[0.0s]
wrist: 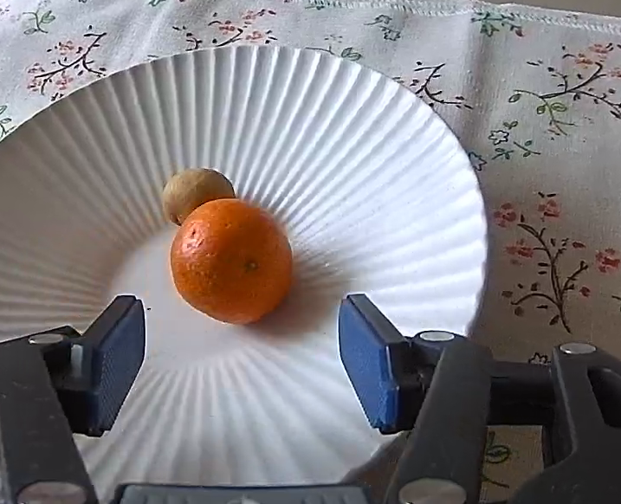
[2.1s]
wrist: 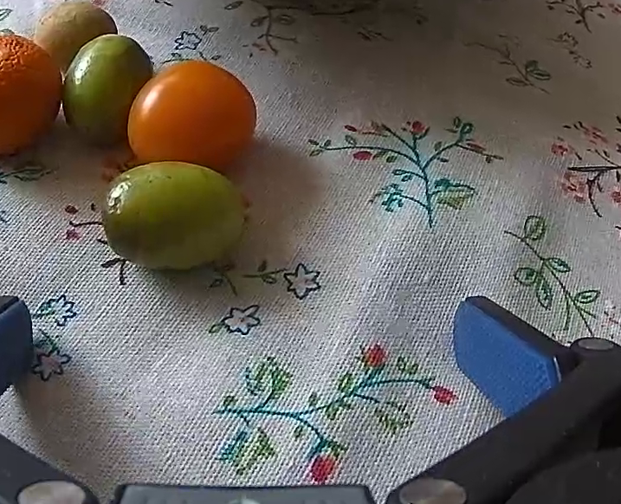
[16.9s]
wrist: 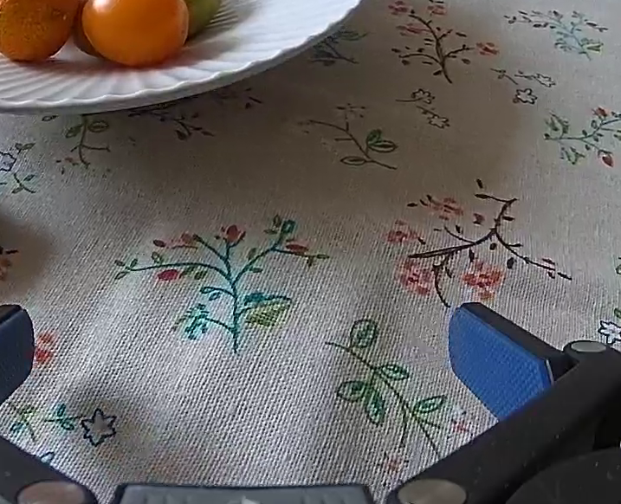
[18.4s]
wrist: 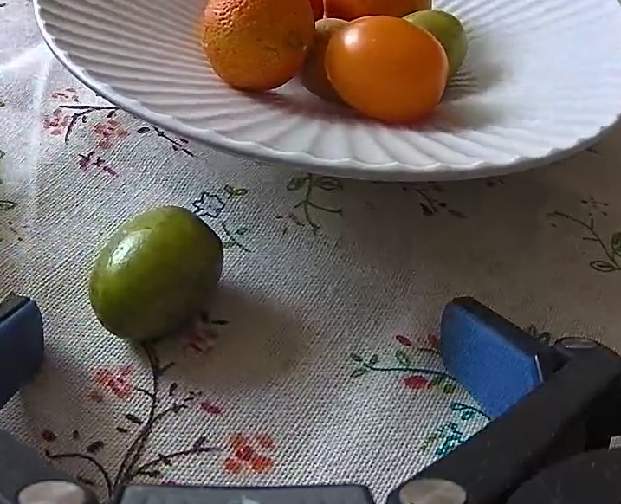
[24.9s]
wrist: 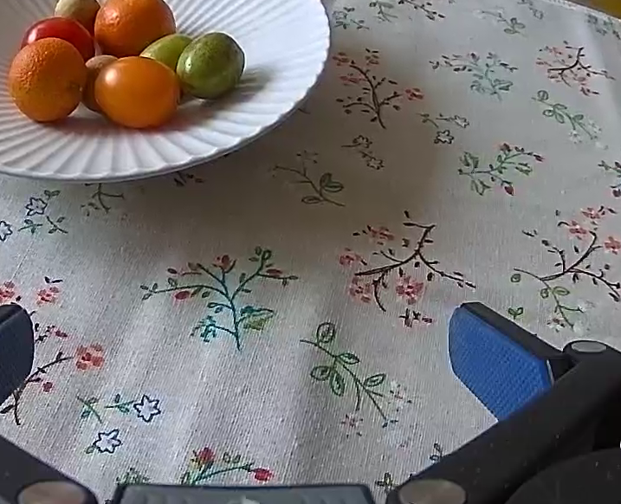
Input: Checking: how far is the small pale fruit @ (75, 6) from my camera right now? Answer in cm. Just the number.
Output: 29.1
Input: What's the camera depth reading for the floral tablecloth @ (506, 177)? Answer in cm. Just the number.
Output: 30.7
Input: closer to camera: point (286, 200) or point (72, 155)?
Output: point (72, 155)
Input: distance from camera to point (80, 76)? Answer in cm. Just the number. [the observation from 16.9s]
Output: 19.6
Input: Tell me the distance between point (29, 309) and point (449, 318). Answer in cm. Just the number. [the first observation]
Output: 15.3
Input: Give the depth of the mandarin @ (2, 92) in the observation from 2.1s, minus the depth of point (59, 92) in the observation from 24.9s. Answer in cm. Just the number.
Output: -9.6
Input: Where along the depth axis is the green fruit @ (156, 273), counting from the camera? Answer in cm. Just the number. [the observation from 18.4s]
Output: 13.9
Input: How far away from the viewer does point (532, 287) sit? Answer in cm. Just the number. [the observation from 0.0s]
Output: 22.7
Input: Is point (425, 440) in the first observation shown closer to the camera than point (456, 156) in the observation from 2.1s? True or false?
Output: True
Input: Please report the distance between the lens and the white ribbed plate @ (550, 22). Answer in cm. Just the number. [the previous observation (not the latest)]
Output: 22.1
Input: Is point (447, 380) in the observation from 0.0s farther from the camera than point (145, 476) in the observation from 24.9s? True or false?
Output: False
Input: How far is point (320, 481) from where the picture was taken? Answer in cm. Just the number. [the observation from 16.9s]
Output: 14.0
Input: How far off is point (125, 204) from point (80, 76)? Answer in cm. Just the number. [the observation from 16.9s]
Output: 4.8
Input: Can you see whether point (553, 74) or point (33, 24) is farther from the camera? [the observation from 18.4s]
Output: point (33, 24)
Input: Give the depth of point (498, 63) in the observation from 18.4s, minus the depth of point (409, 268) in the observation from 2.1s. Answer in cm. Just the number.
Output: 5.2
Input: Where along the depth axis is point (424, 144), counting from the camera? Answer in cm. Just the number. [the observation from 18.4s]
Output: 16.1
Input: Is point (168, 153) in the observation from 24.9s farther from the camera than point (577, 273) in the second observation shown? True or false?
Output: True
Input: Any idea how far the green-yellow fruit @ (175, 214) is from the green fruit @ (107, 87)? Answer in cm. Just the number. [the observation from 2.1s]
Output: 4.9
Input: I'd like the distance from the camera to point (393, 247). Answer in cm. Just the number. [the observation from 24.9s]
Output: 26.8
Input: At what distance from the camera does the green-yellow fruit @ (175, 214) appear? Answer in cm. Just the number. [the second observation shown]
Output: 14.6
